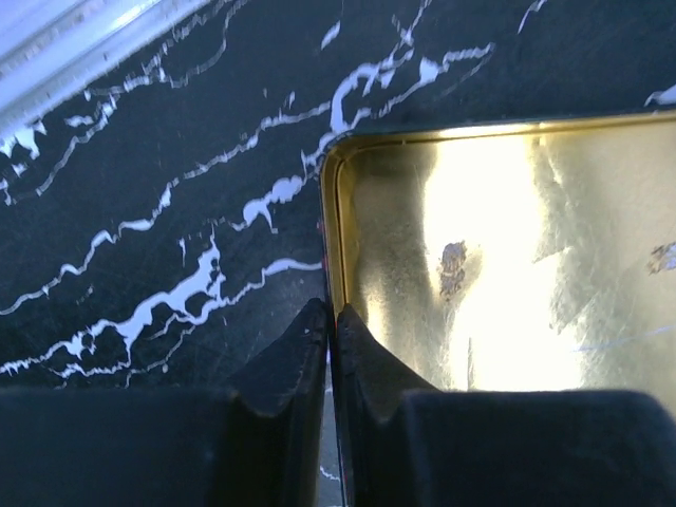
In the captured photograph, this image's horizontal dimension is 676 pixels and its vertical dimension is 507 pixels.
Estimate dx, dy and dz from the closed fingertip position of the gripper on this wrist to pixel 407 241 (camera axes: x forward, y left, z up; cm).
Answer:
(2.9, -2.9, 2.4)

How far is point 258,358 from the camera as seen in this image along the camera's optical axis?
96 millimetres

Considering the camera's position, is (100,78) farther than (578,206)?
Yes

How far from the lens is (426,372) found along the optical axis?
0.185m

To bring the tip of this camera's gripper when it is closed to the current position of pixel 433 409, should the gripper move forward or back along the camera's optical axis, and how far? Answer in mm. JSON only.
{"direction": "back", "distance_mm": 117}

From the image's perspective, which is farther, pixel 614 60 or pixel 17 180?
pixel 17 180

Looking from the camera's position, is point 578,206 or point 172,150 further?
point 172,150

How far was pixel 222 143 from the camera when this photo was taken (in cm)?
18.6

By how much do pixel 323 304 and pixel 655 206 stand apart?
0.413 ft

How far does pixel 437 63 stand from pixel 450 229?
0.203 feet

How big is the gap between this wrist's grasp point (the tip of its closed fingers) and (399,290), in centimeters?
4.2

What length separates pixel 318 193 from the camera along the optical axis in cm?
18.3

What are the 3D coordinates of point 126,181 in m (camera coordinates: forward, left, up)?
(0.194, 0.090, 0.031)

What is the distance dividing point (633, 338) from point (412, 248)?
0.298 feet

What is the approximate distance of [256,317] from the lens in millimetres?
196

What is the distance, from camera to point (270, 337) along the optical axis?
0.196 metres

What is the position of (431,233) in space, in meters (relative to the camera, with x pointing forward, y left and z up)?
(0.176, -0.036, 0.007)

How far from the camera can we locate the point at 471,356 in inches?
7.14

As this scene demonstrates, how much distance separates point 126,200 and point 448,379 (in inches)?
6.09

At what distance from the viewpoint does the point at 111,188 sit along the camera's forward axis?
0.640 ft

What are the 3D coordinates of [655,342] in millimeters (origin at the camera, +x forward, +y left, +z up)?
(172, -121, -34)

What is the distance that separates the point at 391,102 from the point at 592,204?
0.083 m

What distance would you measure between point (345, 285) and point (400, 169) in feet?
0.166

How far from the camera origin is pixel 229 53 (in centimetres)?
18.0

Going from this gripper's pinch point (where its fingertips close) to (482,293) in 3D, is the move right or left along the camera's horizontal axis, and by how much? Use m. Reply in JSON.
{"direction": "right", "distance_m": 0.059}
